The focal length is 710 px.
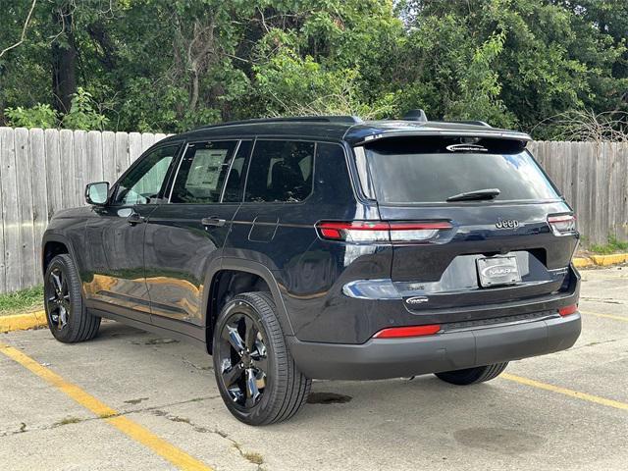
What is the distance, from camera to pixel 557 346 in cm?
432

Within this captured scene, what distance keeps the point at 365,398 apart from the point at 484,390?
90 centimetres

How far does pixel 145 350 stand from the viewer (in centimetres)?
646

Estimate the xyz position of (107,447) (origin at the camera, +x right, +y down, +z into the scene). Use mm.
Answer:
(-1189, 1222, 4113)

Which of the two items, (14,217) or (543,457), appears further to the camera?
(14,217)

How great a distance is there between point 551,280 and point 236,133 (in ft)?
7.60

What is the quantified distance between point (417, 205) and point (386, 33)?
510 inches

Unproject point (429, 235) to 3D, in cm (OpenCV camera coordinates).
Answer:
(62, 0, 383)

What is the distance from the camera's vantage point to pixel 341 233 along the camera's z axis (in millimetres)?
3852

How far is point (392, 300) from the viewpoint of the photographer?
3746 millimetres

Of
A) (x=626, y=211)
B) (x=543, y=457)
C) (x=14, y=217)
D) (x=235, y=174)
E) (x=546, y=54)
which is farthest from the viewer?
(x=546, y=54)

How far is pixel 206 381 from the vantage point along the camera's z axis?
548 cm

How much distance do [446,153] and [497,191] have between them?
366 mm

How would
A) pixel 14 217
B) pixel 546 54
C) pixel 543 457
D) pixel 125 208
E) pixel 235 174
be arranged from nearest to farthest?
pixel 543 457 → pixel 235 174 → pixel 125 208 → pixel 14 217 → pixel 546 54

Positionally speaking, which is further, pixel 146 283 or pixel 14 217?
pixel 14 217

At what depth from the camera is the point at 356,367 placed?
150 inches

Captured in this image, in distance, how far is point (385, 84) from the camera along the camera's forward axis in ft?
54.5

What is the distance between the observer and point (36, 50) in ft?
45.6

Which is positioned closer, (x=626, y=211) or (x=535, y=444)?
(x=535, y=444)

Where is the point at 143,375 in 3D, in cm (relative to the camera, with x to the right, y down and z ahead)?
(-134, 110, 564)

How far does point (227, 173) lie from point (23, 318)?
3595 millimetres

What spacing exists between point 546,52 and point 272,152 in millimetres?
15336

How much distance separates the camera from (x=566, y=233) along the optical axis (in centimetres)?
442
